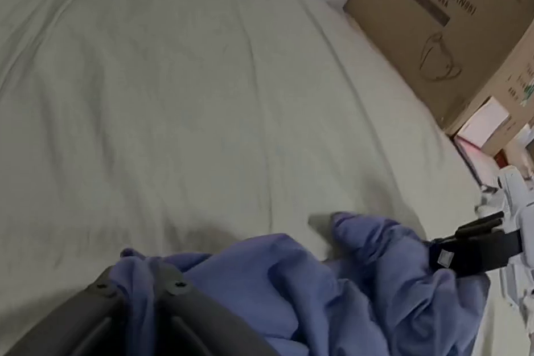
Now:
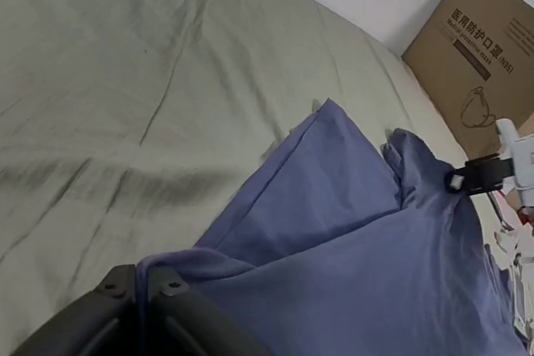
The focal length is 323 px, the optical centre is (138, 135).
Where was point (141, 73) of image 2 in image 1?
out of view
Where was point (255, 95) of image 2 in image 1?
[103, 144]
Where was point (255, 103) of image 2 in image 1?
[99, 161]
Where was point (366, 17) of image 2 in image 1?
out of view
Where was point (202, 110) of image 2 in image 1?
[7, 201]
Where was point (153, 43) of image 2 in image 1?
out of view
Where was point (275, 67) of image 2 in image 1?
[148, 81]
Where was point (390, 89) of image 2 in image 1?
[329, 57]
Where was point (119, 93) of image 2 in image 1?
out of view
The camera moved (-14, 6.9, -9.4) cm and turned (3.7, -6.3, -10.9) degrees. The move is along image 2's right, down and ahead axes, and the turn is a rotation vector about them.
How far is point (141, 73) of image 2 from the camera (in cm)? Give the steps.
In image 1: out of view, so can't triangulate
Depth ≈ 32.3 cm
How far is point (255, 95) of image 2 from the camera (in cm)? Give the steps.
In image 1: (103, 144)
Lens distortion: too large to triangulate
Depth ≈ 36.3 cm
